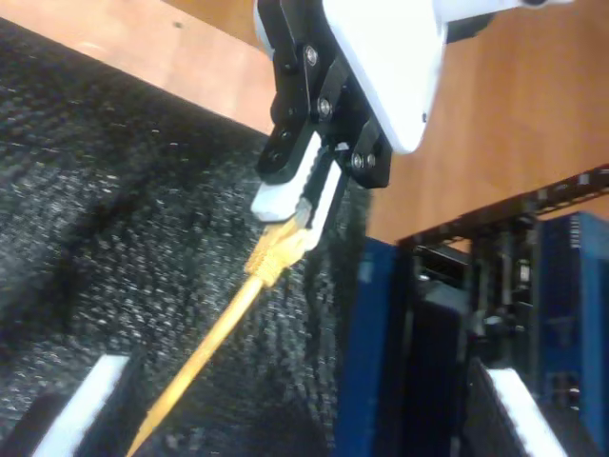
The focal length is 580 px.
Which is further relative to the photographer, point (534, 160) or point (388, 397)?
point (534, 160)

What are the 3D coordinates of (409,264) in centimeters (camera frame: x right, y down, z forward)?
(12.3, 4.7, 72.4)

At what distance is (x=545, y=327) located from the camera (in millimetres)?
506

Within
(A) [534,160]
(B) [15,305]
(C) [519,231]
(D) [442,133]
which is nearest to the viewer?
(B) [15,305]

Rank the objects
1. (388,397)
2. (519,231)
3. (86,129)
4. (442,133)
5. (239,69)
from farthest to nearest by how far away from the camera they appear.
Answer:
(442,133) → (239,69) → (388,397) → (519,231) → (86,129)

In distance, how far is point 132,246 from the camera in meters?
0.52

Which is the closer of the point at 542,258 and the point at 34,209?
the point at 34,209

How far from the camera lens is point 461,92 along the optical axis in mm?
2092

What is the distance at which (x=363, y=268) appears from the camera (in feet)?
2.30

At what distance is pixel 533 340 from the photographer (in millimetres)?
513

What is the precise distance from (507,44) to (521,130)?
0.37 meters

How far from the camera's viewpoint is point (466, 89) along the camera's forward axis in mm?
2114

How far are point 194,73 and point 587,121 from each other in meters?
2.23

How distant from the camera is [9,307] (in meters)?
0.46

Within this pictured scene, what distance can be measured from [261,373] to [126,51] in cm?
39.0

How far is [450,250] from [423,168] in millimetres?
1215

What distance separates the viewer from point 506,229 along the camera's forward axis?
57.2 centimetres

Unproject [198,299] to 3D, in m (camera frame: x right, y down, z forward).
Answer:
(-0.105, 0.068, 0.542)

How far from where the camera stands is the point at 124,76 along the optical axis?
0.54 m

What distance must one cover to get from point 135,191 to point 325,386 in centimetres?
27.2

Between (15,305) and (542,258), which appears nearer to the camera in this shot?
(15,305)

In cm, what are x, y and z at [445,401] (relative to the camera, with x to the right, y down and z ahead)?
(15.8, 20.6, 68.8)

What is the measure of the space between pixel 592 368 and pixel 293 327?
0.894 feet
